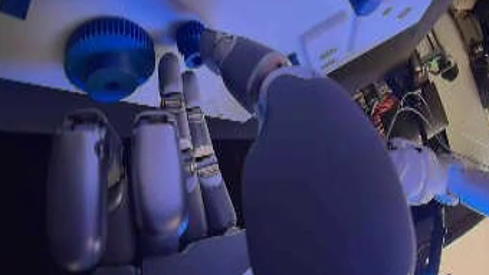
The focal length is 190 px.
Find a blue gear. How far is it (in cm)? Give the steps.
Position in the image: (110, 56)
Endpoints: (109, 16), (109, 100)
Span in the image = 100 − 16 = 84 px
Real span ≈ 4.6 cm
Distance from the camera = focal length × real span ÷ span in the image = 190 × 4.6 ÷ 84 = 10.4 cm
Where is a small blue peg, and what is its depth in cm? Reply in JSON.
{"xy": [193, 41], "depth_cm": 11.7}
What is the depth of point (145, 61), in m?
0.116
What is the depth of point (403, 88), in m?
0.544
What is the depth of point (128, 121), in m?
0.217
